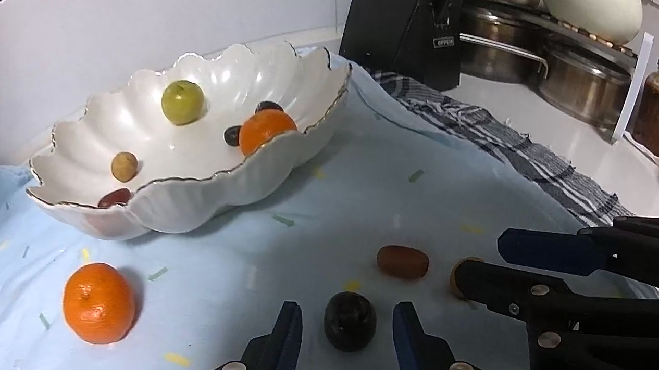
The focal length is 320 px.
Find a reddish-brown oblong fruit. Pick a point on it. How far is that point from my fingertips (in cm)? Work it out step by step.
Where the fingertips would meet: at (346, 312), depth ≈ 13.1 cm
Reddish-brown oblong fruit: at (401, 262), depth ≈ 17.1 cm
Forward = object depth - fingertip depth = 17.1 - 13.1 = 4.0 cm
Right of the fingertips ≈ 3.0 cm
Down from the fingertips ≈ -1.7 cm
Straight-line distance = √(forward² + right² + down²) = √(4.0² + 3.0² + (-1.7)²) = 5.3 cm
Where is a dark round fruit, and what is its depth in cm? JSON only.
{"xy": [351, 327], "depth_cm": 13.7}
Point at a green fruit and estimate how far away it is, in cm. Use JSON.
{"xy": [182, 102], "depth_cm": 27.7}
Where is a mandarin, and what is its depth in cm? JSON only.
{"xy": [100, 310], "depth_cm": 12.6}
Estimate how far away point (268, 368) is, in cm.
7.9
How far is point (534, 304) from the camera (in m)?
0.090
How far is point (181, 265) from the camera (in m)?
0.179
